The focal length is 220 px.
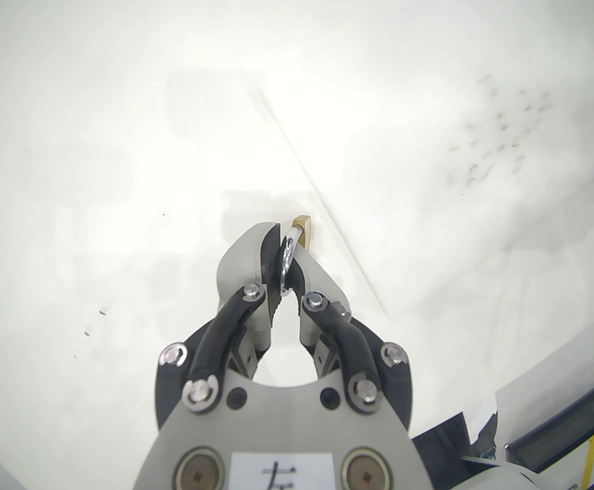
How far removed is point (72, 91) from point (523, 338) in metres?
0.44

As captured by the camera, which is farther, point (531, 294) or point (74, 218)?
point (531, 294)

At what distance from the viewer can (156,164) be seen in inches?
5.72

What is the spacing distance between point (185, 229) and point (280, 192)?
0.07 m

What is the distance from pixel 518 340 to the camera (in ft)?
0.69

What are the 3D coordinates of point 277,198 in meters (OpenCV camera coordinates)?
(-0.008, -0.033, 0.157)

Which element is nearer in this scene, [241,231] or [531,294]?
[241,231]

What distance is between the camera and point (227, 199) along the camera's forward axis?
0.15 meters

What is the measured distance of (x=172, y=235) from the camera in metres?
0.15

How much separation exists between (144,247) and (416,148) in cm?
20.9

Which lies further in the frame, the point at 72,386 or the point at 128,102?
the point at 72,386

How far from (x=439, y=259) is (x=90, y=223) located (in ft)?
0.87

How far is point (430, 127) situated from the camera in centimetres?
15.7

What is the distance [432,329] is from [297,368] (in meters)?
0.12

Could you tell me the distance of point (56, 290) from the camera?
0.505ft

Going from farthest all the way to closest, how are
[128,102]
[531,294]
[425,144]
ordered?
[531,294] → [425,144] → [128,102]

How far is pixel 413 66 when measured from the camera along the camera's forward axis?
0.487 feet

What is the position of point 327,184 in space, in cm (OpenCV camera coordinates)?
(2.8, -4.3, 15.9)

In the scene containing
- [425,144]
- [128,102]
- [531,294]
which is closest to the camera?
[128,102]

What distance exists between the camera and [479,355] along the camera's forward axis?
0.21m

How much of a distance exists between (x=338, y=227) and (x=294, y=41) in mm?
128

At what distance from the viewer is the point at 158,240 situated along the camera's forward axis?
0.15 m

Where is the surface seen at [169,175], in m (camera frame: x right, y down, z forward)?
(-0.080, -0.047, 0.148)
